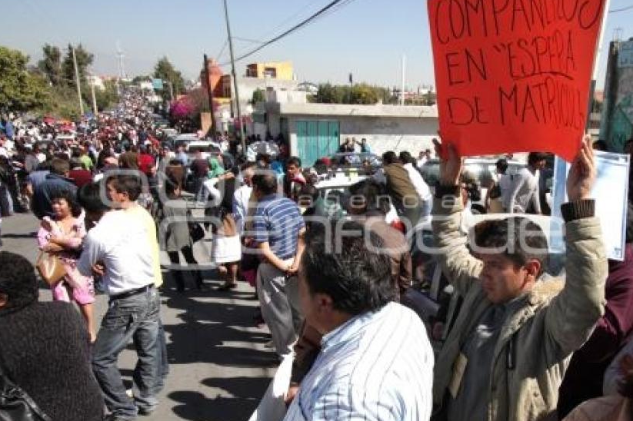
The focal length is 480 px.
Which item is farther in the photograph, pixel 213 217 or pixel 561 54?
pixel 213 217

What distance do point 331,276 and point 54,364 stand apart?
154 centimetres

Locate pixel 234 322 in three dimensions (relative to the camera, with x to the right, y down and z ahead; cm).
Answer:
(-100, 136, 584)

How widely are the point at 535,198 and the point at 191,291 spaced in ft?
18.3

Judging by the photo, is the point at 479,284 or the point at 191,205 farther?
the point at 191,205

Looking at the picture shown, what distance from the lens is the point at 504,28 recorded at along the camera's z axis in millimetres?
2077

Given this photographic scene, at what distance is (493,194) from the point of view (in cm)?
905

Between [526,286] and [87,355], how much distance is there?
2071 millimetres

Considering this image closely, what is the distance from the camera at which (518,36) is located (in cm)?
203

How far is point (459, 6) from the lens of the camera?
7.07ft

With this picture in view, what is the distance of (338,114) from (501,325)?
2336cm

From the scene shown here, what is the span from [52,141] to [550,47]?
25774 mm

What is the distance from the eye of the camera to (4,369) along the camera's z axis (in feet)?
6.72

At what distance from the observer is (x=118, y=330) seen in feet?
11.7

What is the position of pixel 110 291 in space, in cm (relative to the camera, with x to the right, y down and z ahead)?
(-151, 60, 353)

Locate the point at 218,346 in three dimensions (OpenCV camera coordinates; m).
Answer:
(-1.06, 1.47, 5.20)

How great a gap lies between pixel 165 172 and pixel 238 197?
282cm

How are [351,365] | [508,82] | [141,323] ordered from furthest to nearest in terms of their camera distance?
[141,323], [508,82], [351,365]

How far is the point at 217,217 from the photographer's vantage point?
752 centimetres

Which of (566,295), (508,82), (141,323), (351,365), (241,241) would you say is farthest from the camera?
(241,241)

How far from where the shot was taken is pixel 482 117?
219cm

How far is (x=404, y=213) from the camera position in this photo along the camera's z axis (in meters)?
5.91

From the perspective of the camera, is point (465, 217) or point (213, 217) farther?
point (213, 217)
